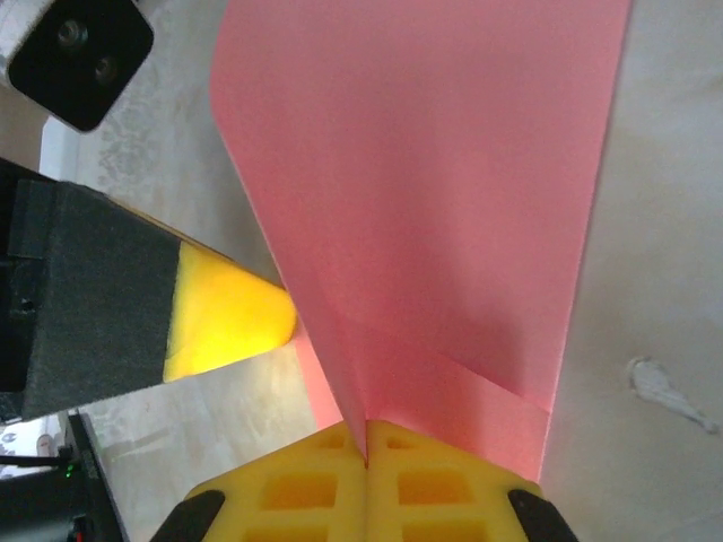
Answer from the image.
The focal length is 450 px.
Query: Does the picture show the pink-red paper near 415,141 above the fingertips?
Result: Yes.
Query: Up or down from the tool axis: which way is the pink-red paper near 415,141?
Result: You'd move up.
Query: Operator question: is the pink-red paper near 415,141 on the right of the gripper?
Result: Yes.
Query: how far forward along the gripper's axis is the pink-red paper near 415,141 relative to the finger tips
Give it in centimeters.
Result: The pink-red paper near 415,141: 3.7 centimeters.
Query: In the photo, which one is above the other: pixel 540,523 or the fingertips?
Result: The fingertips appear above pixel 540,523 in the photo.
